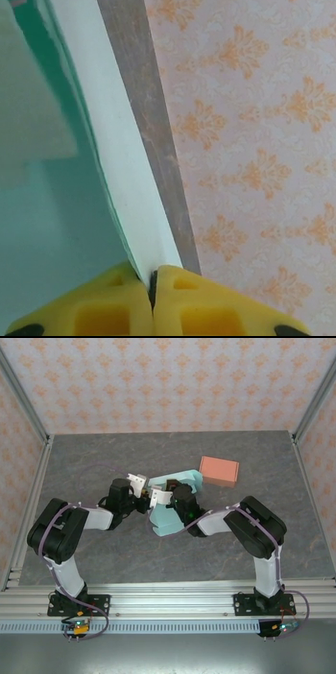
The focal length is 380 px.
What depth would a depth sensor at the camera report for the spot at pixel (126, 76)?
Depth: 35.1 centimeters.
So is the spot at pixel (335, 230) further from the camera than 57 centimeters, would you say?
no
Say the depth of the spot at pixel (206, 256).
Somewhere near 48.2 centimeters.
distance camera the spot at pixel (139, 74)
38.2 centimeters or so.
